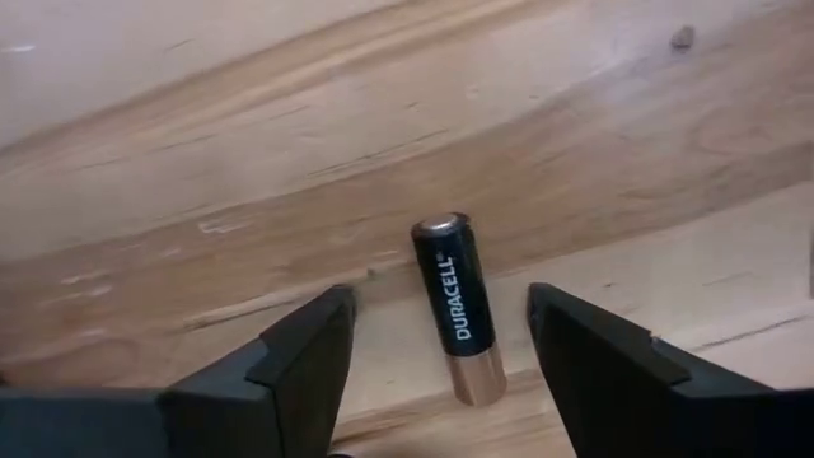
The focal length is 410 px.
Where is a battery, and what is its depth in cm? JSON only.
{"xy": [441, 234], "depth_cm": 8.9}
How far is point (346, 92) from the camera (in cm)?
9.0
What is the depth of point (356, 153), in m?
0.10
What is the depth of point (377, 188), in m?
0.10
